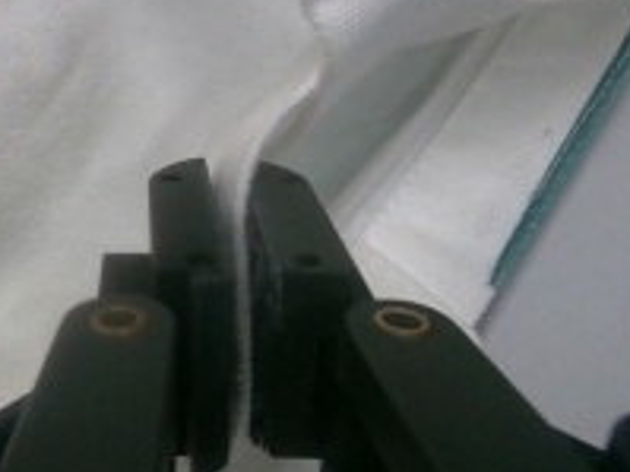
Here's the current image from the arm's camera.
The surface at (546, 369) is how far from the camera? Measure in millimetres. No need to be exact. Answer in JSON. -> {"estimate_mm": 145}
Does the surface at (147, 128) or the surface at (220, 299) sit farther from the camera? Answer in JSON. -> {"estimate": "surface at (147, 128)"}
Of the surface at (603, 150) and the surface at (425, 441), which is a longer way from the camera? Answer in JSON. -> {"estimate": "surface at (603, 150)"}
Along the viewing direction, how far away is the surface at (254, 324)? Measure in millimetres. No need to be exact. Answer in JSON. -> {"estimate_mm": 88}
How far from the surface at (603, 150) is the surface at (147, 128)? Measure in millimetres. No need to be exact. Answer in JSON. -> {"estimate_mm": 103}
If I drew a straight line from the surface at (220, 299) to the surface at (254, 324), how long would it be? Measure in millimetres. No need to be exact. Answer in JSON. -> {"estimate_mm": 8}
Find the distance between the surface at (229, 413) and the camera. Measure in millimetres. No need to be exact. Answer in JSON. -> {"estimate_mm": 85}
